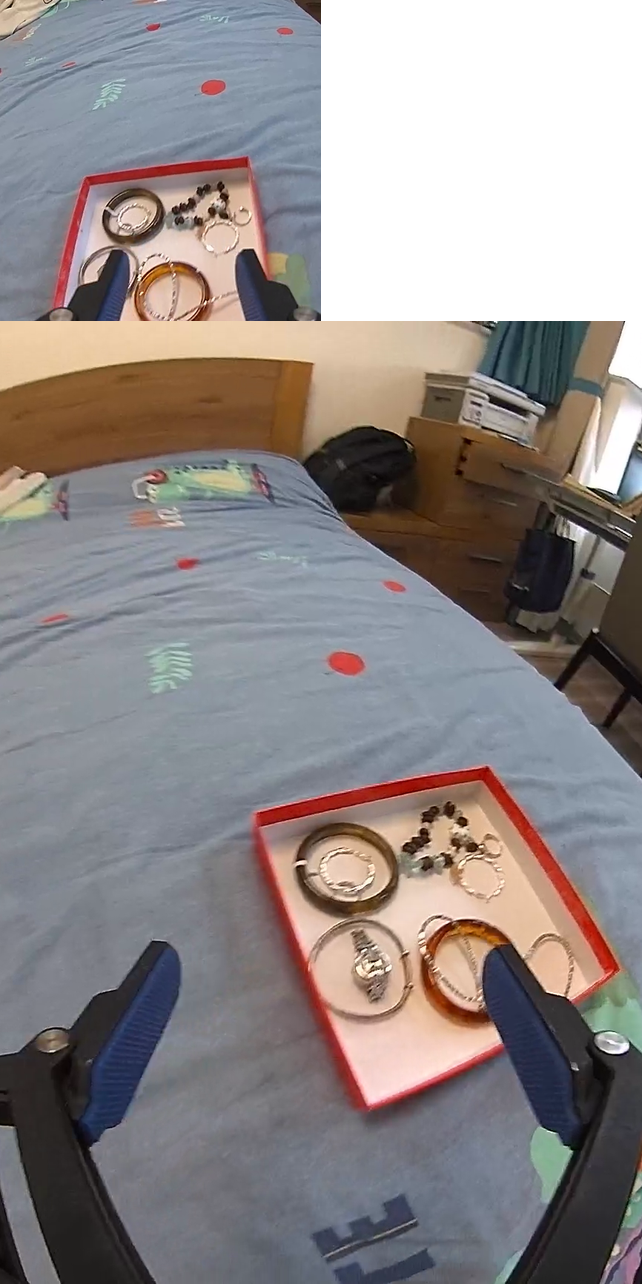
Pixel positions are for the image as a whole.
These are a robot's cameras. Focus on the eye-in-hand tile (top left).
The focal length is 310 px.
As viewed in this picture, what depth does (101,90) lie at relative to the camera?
612 mm

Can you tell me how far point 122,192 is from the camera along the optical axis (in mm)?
384

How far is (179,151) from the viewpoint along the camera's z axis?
426 millimetres

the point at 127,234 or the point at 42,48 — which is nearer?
the point at 127,234

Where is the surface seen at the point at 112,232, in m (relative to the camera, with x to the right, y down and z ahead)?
(-0.056, 0.082, 0.346)

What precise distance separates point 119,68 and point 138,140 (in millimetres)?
271

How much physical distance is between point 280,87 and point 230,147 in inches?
6.68

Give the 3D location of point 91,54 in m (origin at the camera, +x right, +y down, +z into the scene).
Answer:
(-0.182, -0.277, 0.766)

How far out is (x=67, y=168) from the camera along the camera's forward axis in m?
0.455

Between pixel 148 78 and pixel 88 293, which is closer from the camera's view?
pixel 88 293

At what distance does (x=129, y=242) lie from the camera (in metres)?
0.338

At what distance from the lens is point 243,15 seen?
77.4 cm

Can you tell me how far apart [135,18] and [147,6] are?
0.108 meters

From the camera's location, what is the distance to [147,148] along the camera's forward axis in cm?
44.5

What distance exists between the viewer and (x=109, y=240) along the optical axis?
348 mm

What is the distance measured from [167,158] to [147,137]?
2.36 inches

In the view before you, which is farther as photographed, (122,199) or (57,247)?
(122,199)

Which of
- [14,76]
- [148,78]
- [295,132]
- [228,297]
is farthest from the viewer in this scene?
[14,76]

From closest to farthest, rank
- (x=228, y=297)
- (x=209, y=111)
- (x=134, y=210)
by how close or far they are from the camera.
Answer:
(x=228, y=297), (x=134, y=210), (x=209, y=111)

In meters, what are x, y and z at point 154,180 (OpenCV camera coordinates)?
(-0.007, 0.024, 0.374)

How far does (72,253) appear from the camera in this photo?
12.61 inches

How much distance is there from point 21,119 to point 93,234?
0.375 meters

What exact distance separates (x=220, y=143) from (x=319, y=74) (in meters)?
0.265
